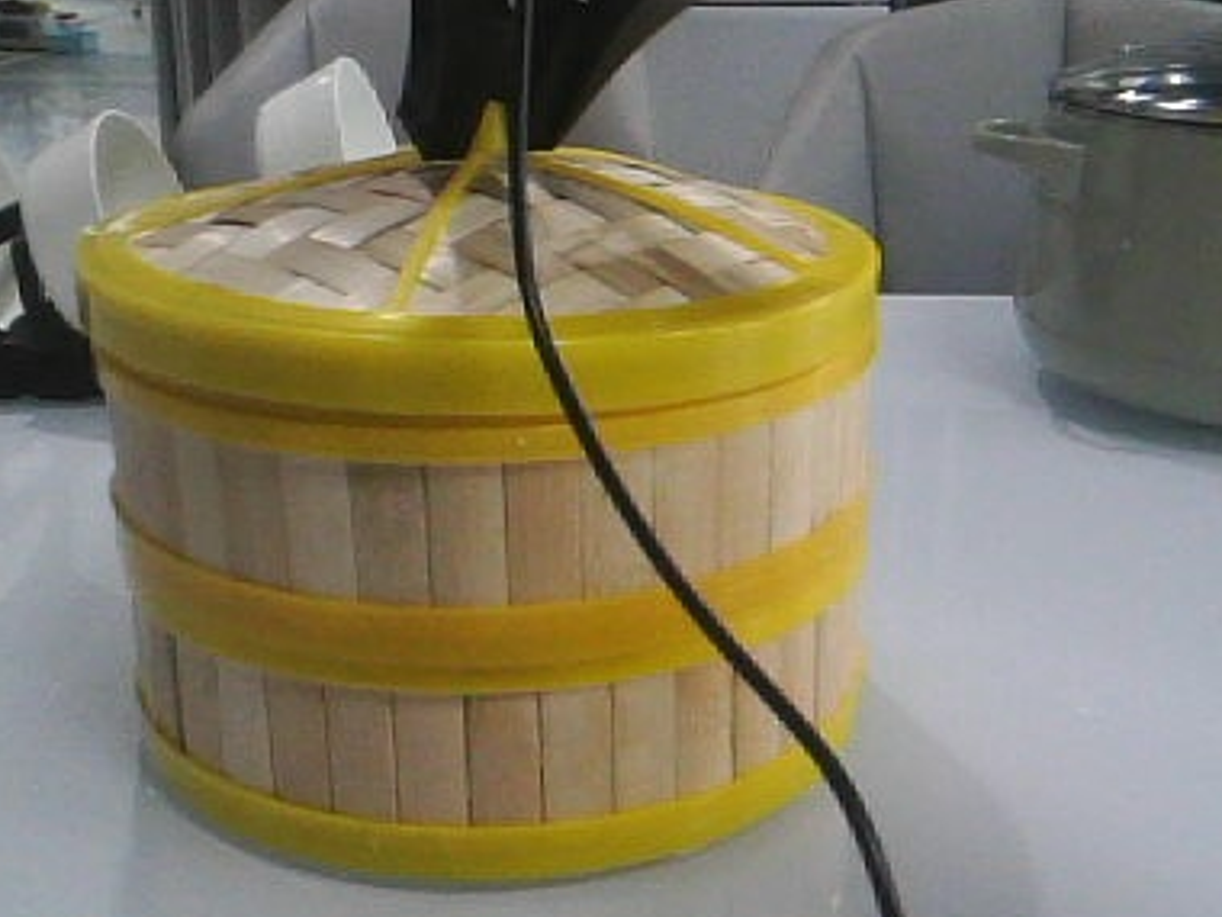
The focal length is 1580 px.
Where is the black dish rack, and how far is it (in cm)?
(62, 365), 75.9 cm
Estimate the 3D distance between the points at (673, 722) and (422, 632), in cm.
6.9
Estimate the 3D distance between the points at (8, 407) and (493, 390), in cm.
49.5
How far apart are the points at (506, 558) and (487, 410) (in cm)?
3.6
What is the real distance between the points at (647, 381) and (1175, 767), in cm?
21.1
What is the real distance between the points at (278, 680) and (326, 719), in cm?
1.5
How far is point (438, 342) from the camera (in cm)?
34.8
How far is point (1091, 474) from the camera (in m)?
0.69
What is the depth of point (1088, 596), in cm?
56.4
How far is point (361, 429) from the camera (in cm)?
35.6
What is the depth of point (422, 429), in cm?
35.5
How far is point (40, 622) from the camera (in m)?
0.55
